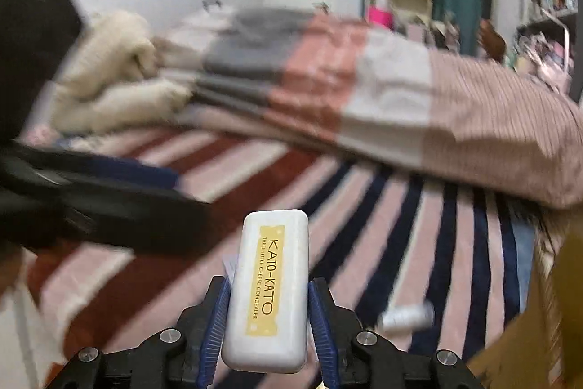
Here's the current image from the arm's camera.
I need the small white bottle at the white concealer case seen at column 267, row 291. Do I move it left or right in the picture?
left
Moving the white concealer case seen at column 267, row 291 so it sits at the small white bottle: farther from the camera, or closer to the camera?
farther
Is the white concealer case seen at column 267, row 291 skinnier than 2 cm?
No.
